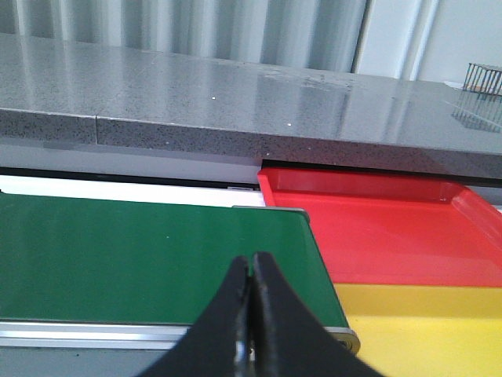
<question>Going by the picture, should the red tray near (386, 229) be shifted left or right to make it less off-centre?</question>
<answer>left</answer>
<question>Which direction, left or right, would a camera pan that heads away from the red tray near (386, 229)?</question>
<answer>left</answer>
